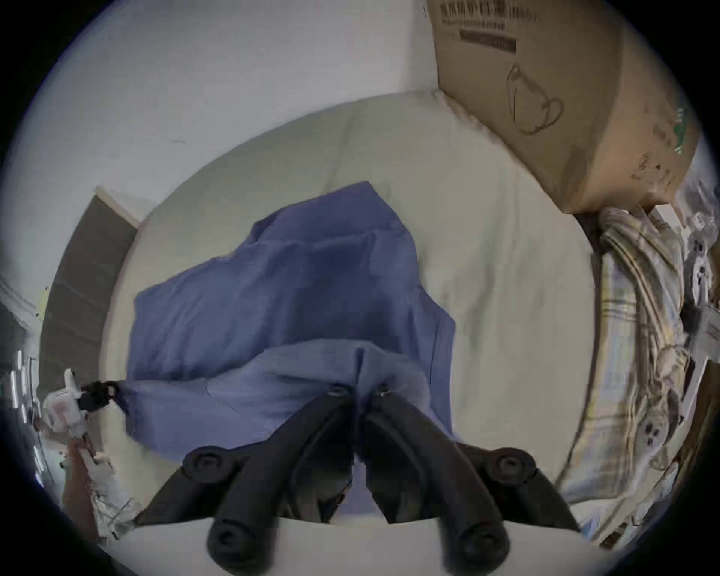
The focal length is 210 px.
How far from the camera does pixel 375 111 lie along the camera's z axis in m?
0.421

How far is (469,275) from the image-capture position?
0.207m

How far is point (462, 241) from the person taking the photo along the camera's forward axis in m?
0.224

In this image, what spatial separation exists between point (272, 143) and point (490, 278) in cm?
62.1

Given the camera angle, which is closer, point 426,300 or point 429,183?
point 426,300

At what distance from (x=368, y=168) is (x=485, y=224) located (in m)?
0.203

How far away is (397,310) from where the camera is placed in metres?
0.205

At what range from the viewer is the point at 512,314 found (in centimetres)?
17.9

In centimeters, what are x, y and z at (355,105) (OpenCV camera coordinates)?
(-1.5, -53.2, 47.1)

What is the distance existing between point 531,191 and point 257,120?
0.779 m

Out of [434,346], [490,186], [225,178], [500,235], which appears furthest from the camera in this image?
[225,178]

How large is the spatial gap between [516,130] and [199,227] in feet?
2.288

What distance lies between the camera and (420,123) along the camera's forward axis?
13.90 inches

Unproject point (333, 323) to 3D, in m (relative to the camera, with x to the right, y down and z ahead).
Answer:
(-0.028, 0.036, 0.216)

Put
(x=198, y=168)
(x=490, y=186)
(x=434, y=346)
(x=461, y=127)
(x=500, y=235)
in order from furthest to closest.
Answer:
1. (x=198, y=168)
2. (x=461, y=127)
3. (x=490, y=186)
4. (x=500, y=235)
5. (x=434, y=346)

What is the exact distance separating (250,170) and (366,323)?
490 mm

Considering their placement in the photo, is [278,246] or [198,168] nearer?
[278,246]

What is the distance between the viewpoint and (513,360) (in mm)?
163

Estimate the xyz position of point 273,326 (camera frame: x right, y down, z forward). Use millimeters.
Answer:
(-101, 44, 232)

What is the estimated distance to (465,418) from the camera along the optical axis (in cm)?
15.4

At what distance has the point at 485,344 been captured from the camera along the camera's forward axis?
176 mm

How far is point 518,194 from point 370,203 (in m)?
0.218
